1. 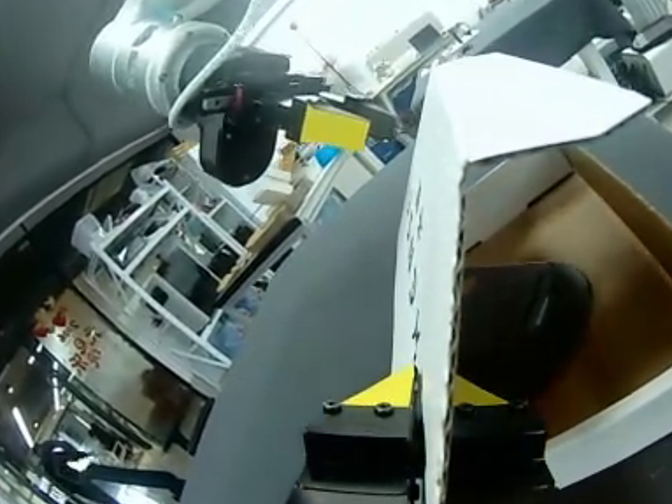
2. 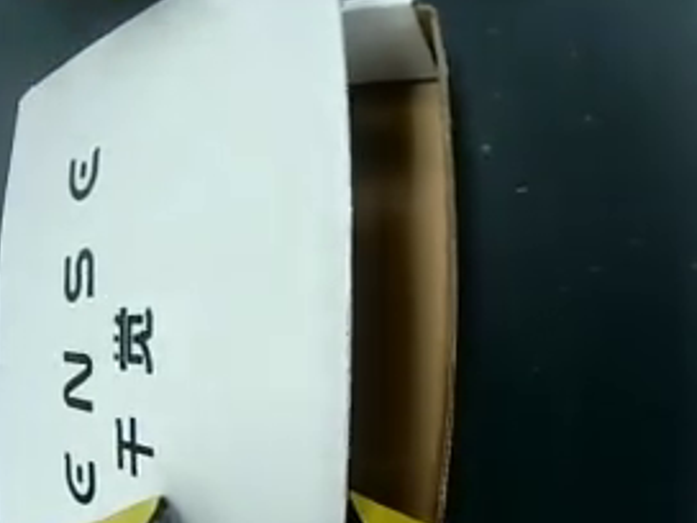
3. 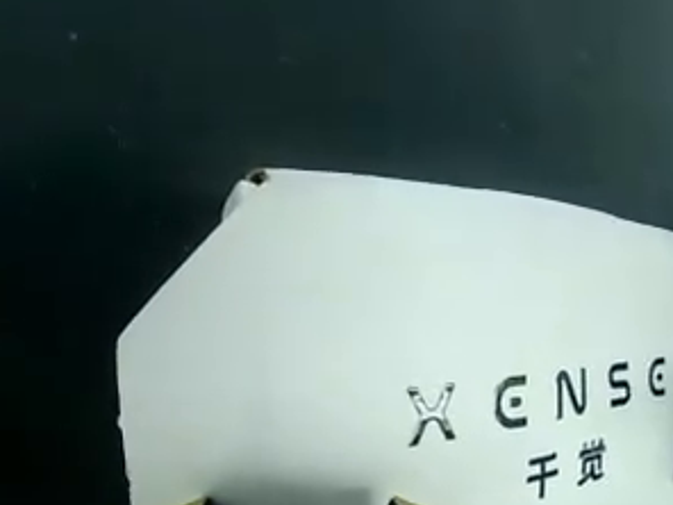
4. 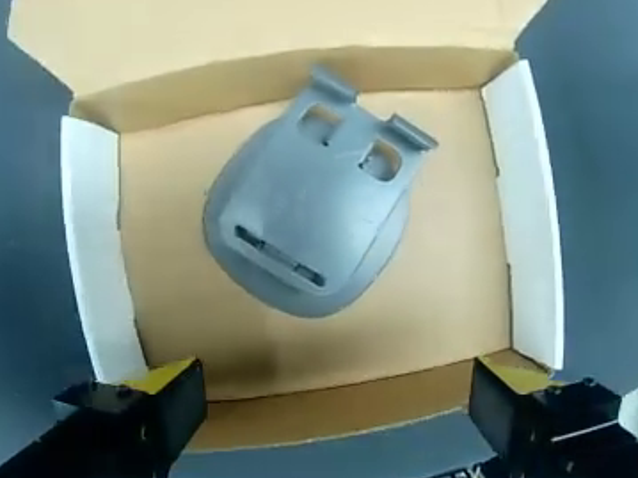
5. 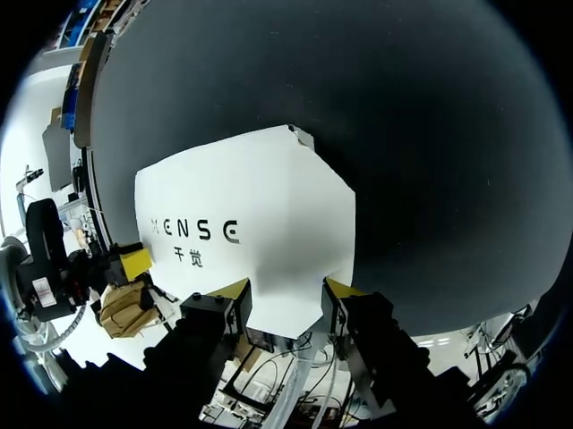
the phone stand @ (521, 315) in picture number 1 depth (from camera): 0.17 meters
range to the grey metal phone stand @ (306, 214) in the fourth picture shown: 0.16 meters
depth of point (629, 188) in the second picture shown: 0.14 meters
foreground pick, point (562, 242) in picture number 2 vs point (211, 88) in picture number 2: point (211, 88) in picture number 2
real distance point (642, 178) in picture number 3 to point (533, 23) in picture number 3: 0.10 meters
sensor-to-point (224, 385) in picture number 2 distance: 0.11 meters
